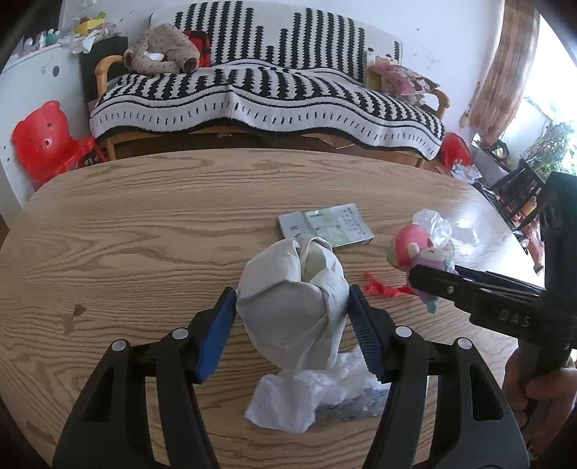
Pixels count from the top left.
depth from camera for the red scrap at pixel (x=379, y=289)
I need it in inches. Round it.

roughly 8 inches

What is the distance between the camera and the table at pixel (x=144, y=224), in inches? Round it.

roughly 9 inches

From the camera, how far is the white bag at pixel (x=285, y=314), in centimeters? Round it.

roughly 10 centimeters

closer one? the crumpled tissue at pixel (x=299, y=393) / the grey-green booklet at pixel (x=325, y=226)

the crumpled tissue

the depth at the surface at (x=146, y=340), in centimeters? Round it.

roughly 14 centimeters

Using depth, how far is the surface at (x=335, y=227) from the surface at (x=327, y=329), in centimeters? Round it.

roughly 17 centimeters

